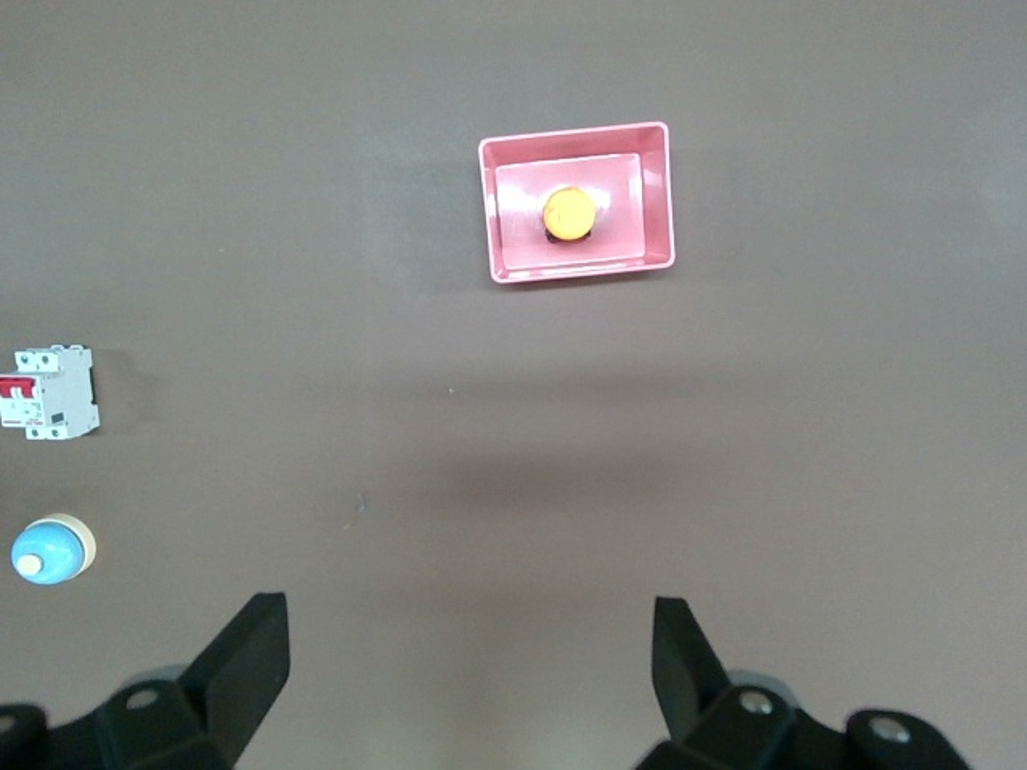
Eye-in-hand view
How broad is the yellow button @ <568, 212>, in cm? 3.9cm.
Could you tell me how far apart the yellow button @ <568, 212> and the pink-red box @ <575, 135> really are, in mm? 64mm.
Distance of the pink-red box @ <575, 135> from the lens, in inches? 18.6in.
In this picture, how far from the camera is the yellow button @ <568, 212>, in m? 0.461m.
